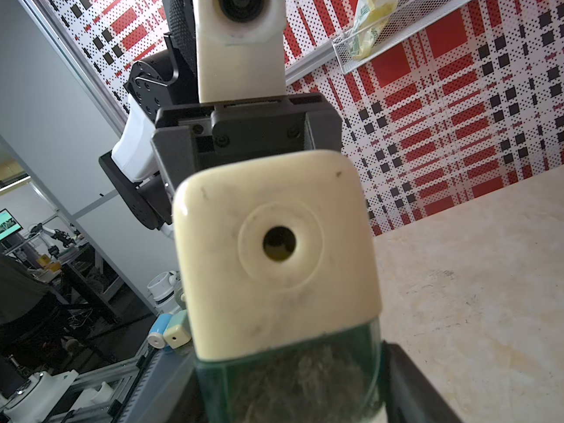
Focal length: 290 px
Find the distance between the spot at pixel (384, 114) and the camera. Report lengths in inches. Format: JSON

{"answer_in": 25.8}

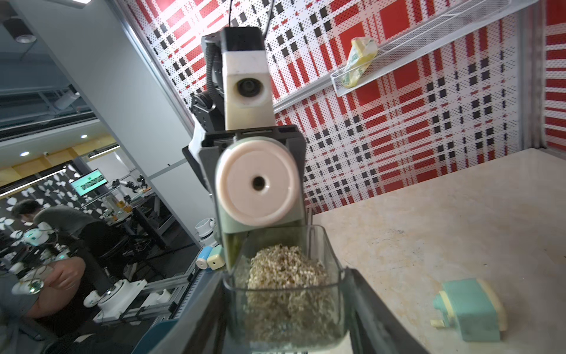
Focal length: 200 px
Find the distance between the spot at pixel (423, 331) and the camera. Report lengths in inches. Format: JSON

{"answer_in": 14.5}

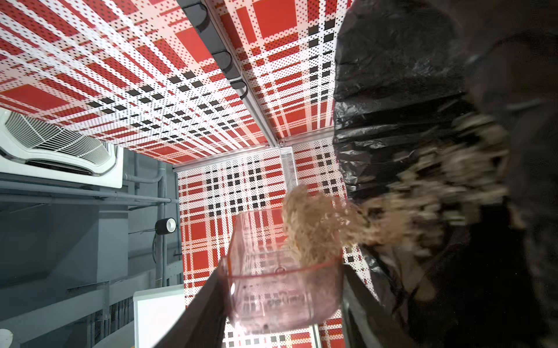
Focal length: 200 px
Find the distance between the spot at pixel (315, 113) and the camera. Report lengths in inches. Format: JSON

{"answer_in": 28.5}

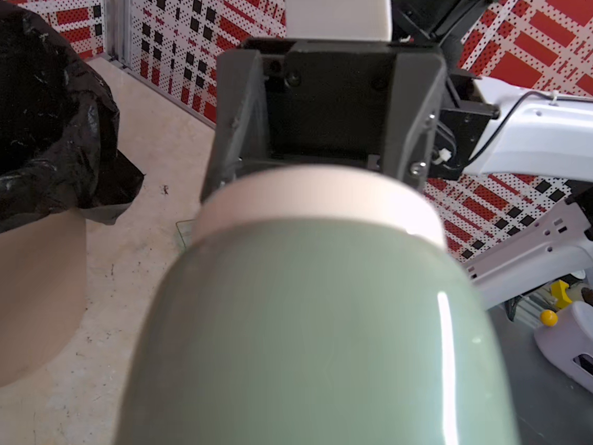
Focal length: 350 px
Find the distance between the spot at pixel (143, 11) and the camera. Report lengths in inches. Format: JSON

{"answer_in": 30.7}

